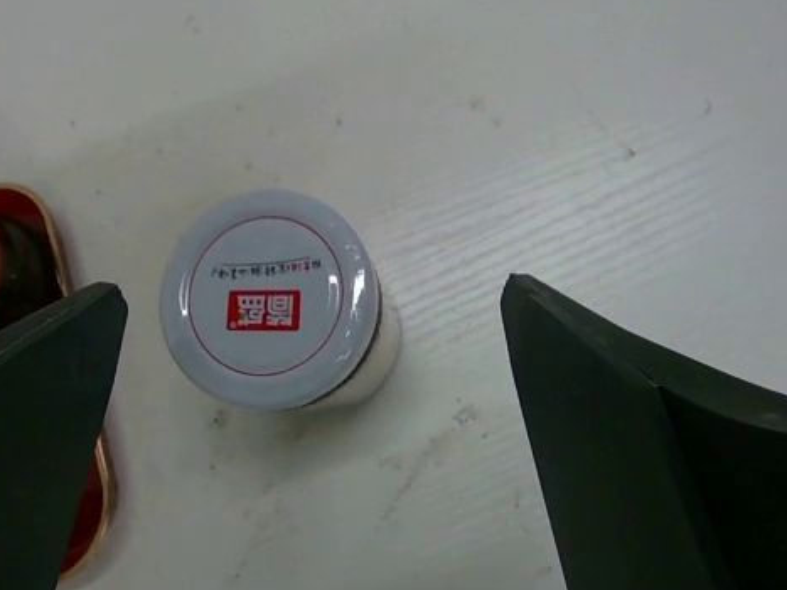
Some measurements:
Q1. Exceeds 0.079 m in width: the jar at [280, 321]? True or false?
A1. false

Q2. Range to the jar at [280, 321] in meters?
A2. 0.181

